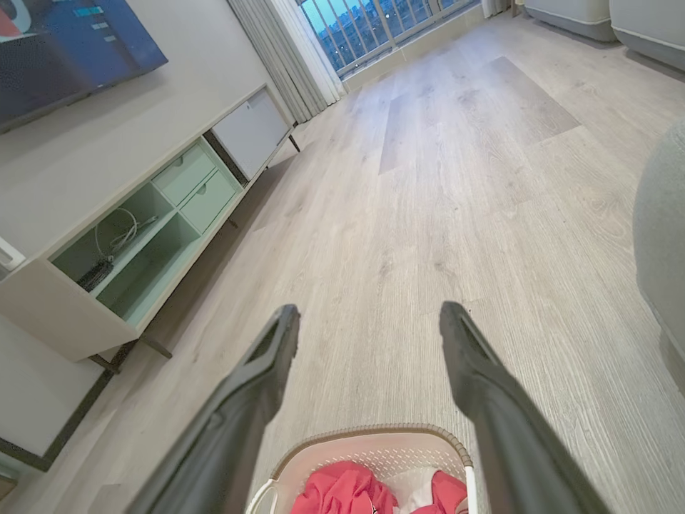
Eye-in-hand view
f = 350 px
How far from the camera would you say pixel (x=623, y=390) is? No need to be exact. 19 in
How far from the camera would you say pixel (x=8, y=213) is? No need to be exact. 52 in
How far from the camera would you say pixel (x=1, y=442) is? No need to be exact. 44 in
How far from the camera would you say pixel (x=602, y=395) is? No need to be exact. 20 in
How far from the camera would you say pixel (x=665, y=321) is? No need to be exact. 15 in
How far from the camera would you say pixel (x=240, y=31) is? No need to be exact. 133 in
